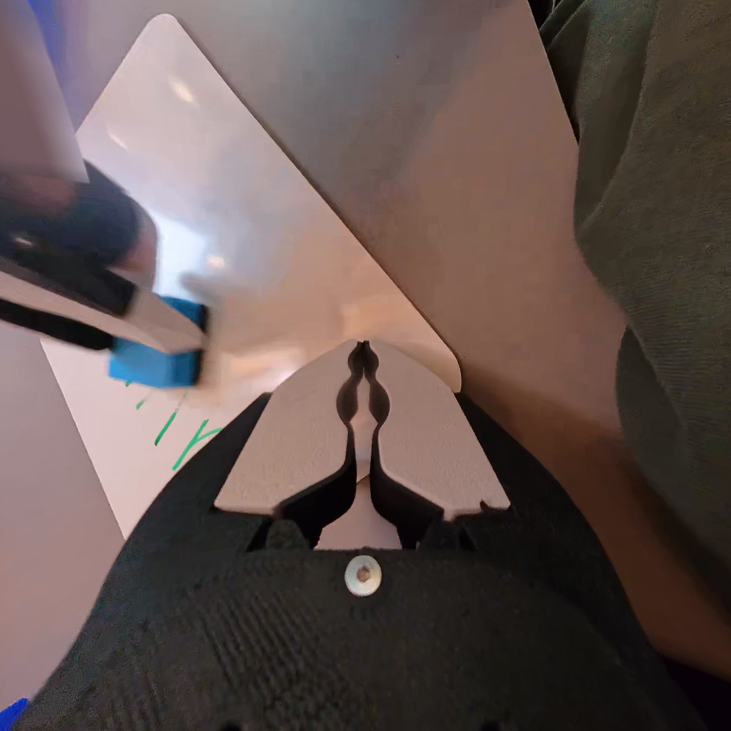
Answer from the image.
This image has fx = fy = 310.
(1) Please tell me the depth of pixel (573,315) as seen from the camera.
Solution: 4.8 in
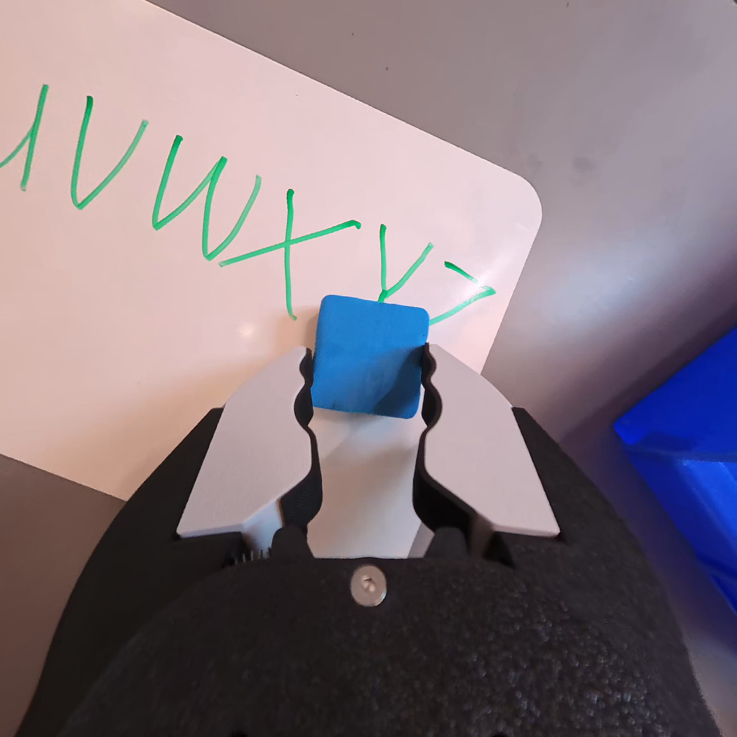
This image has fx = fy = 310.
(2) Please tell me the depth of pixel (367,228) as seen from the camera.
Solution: 6.3 in
